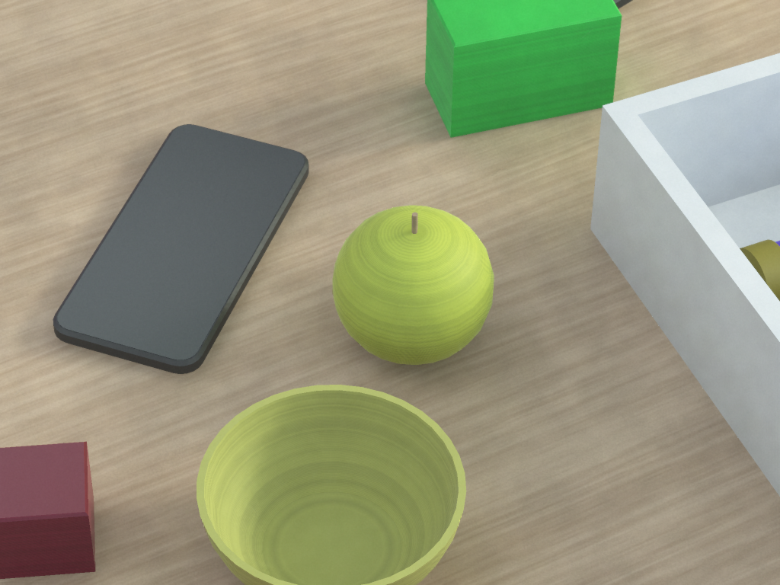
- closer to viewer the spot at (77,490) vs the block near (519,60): The spot at (77,490).
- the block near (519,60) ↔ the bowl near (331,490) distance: 24 cm.
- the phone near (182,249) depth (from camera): 108 cm.
